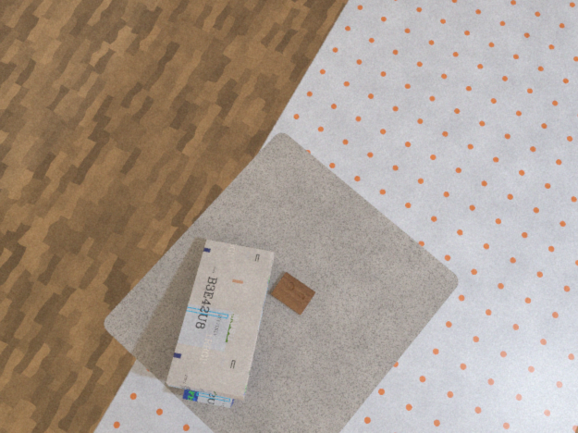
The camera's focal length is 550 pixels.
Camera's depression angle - 78°
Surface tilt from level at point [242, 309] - 17°
